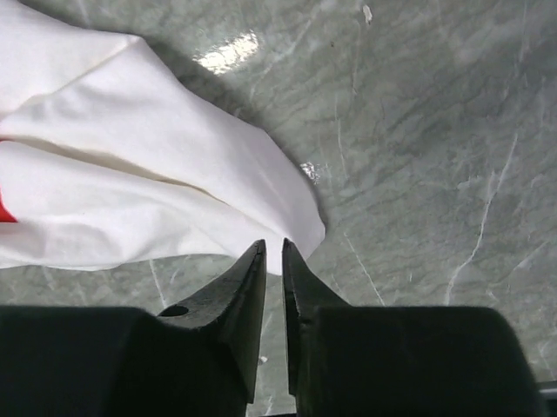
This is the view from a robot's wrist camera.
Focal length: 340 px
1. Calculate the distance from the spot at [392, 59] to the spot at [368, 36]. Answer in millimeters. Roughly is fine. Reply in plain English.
I get 17mm.
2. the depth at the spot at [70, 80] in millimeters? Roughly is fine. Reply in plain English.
195mm.
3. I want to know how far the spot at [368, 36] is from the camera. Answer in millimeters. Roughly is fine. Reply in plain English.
The spot at [368, 36] sits about 171mm away.
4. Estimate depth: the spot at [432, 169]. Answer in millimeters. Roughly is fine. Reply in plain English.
About 195mm.
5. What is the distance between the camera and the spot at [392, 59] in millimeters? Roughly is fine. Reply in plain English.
173mm or so.
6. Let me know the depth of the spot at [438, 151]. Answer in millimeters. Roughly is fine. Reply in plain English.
Its depth is about 190mm.
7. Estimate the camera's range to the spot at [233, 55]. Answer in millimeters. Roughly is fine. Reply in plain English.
About 186mm.
